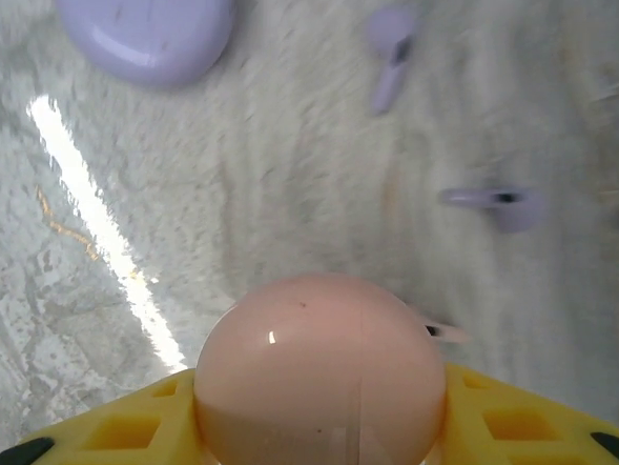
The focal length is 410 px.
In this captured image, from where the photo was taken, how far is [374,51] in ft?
0.450

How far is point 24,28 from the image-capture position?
0.129 m

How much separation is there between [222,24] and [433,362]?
0.361ft

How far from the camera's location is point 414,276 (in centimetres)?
14.8

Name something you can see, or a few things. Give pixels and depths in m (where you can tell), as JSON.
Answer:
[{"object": "lavender earbud", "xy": [391, 49], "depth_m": 0.132}, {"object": "lavender charging case", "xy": [145, 24], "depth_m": 0.117}, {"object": "pink earbud", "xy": [440, 331]}, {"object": "pink charging case", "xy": [317, 361], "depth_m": 0.069}]

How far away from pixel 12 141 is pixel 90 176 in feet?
0.086

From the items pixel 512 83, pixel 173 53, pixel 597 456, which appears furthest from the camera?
pixel 512 83

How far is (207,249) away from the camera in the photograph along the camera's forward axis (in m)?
0.141

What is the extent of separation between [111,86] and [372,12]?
3.50 inches

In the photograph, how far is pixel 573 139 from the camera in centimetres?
14.7

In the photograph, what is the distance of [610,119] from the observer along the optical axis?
147 mm

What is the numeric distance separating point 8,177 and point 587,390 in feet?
0.740

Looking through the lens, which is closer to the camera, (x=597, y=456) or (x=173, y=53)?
(x=597, y=456)

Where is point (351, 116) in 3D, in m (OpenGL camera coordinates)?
(0.014, 0.040, -0.140)

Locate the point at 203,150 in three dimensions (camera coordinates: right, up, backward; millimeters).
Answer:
(-35, 27, -137)

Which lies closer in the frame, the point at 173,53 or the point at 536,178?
the point at 173,53

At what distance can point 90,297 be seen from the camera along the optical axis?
0.460 ft

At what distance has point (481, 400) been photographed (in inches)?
2.88
